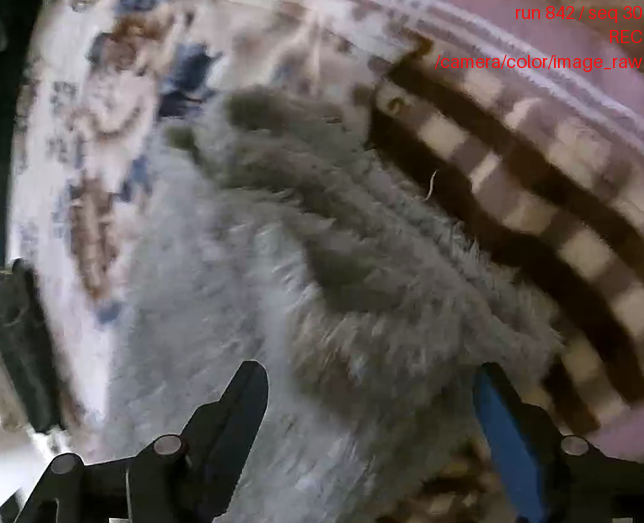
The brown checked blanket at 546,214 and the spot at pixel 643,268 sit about 4.2 centimetres from each other.
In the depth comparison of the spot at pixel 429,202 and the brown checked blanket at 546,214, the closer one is the brown checked blanket at 546,214.
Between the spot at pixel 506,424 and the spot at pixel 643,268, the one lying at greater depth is the spot at pixel 643,268.
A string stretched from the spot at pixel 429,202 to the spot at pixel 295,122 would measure 6.6 centimetres.
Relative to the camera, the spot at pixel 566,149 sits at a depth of 10.8 centimetres.
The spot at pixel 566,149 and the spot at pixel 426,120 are 5.7 centimetres apart.
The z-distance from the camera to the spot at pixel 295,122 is 15.4 centimetres.
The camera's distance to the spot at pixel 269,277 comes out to 13.0 centimetres.
